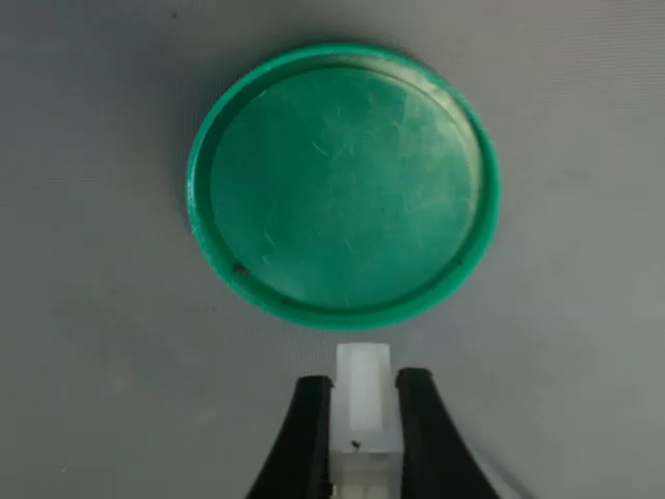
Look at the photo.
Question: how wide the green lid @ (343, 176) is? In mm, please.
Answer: 86 millimeters

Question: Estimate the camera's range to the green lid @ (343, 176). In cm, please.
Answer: 17.6 centimeters

